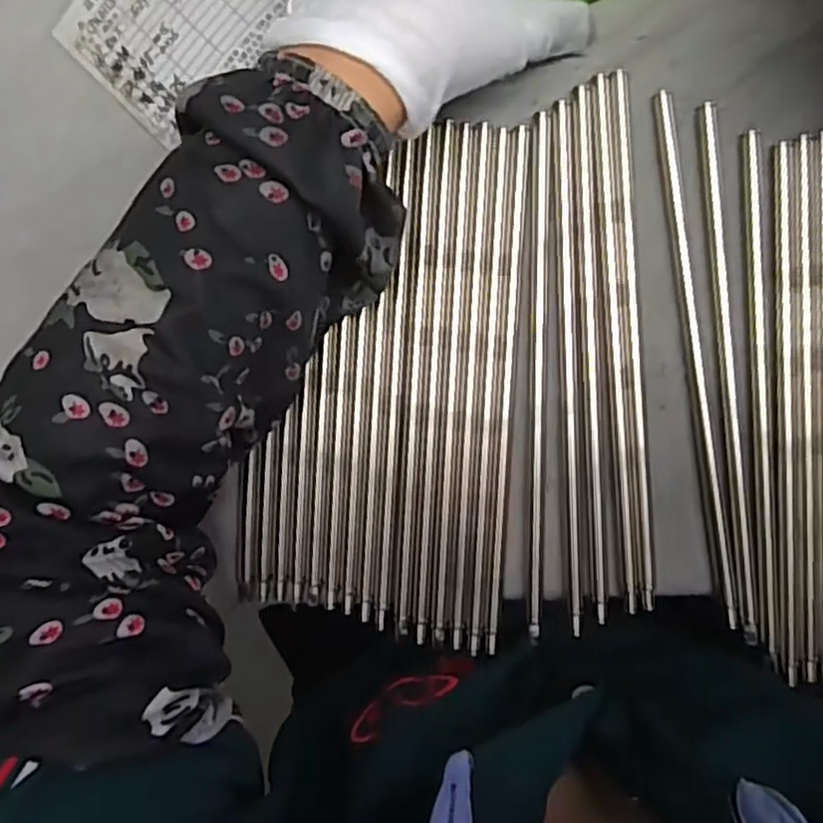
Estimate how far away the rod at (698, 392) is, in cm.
30.5
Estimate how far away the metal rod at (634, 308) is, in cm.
30.3
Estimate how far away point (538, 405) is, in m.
0.307
